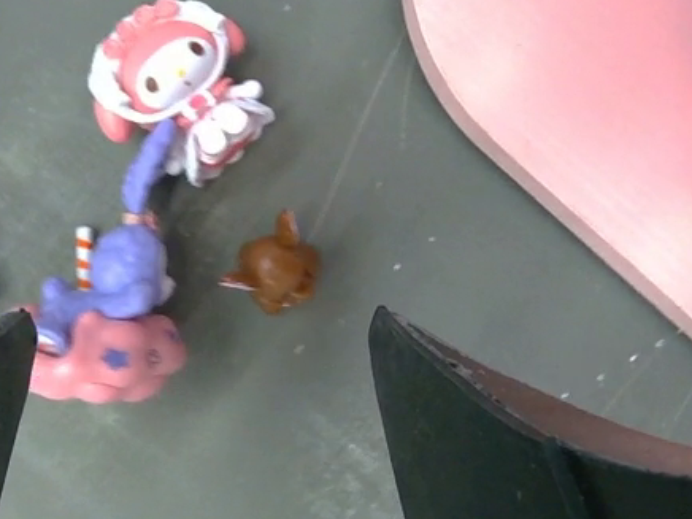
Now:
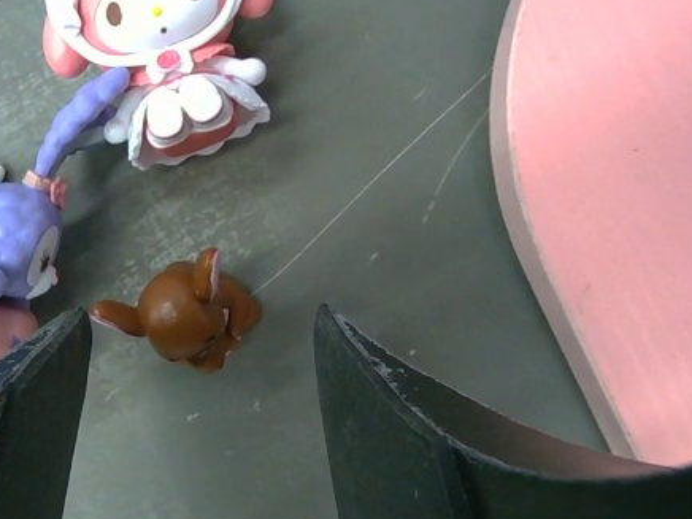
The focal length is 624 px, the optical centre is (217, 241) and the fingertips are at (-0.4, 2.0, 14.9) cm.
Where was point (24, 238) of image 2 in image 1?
[150, 256]
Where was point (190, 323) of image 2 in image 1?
[288, 265]
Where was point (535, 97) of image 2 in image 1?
[443, 36]
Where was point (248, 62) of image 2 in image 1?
[247, 84]
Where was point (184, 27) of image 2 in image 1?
[198, 76]
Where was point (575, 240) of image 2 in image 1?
[506, 114]
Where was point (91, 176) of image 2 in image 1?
[158, 209]
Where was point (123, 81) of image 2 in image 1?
[172, 127]
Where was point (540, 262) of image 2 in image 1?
[490, 137]
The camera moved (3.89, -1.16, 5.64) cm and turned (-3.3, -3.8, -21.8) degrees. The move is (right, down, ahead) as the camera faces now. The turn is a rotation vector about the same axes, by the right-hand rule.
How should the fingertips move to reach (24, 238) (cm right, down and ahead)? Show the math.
In image 1: (150, 256)
Lens distortion: small
Without the rotation = (150, 256) rotated by (3.3, 3.8, 21.8) degrees = (197, 203)
Shift in x = 197 - 24 = 173 px
Pixels from centre = 197 - 217 = -20 px
Depth = (focal length × move right - pixels from centre × move ahead) / shift = (624 × 3.89 - (-20) × 5.64) / 173 = (2427.36 - (-112.8)) / 173 = 2540.16 / 173 = 14.7 cm
Right of the camera = (x - centre x) × depth / focal length = (24 - 217) × 14.7 / 624 = -4.5 cm
Down from the camera = (y - centre y) × depth / focal length = (238 - 241) × 14.7 / 624 = -0.1 cm
Offset = (right, down, depth) - fingertips = (-4.5, -0.1, 14.7) - (-0.4, 2.0, 14.9) = (-4.1, -2.1, -0.2) cm
Would closing now pinch that exact spot? maybe
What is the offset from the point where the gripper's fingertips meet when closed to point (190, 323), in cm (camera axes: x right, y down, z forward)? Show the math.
In image 1: (288, 265)
Lens distortion: small
Without the rotation = (288, 265) rotated by (3.3, 3.8, 21.8) degrees = (322, 263)
Shift in x = 322 - 190 = 132 px
Pixels from centre = 322 - 217 = 105 px
Depth = (focal length × move right - pixels from centre × move ahead) / shift = (624 × 3.89 - 105 × 5.64) / 132 = (2427.36 - 592.2) / 132 = 1835.16 / 132 = 13.9 cm
Right of the camera = (x - centre x) × depth / focal length = (190 - 217) × 13.9 / 624 = -0.6 cm
Down from the camera = (y - centre y) × depth / focal length = (323 - 241) × 13.9 / 624 = 1.8 cm
Offset = (right, down, depth) - fingertips = (-0.6, 1.8, 13.9) - (-0.4, 2.0, 14.9) = (-0.2, -0.2, -1.0) cm
Would closing now pinch that exact spot? yes
